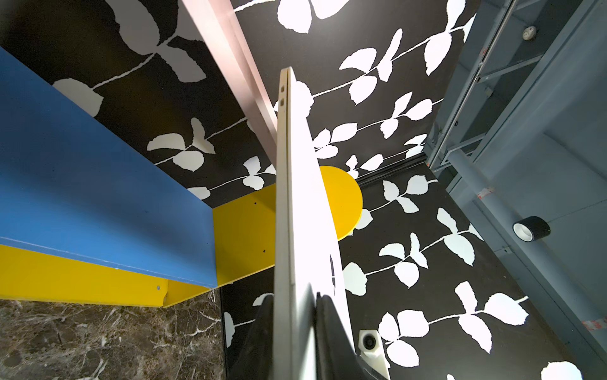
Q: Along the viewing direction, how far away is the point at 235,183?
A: 28.5 inches
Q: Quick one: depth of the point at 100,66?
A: 15.0 inches
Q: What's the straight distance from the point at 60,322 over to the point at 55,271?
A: 2.8 inches
